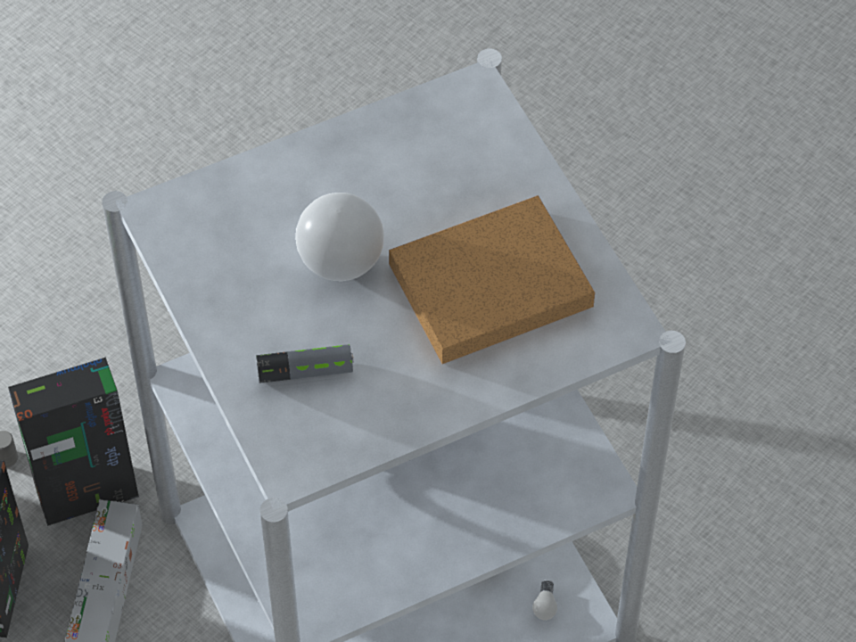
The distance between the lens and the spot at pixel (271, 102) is 2.6 meters.
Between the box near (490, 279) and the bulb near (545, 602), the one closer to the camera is the box.
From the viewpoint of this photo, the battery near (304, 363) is 1.8 meters away.
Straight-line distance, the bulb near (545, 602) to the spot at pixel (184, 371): 0.4 meters.
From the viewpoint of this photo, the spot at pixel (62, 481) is 2.3 meters away.
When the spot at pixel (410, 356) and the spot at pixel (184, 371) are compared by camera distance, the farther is the spot at pixel (184, 371).
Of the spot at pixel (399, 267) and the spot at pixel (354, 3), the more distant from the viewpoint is the spot at pixel (354, 3).
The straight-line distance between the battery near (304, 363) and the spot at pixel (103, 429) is 0.5 meters.
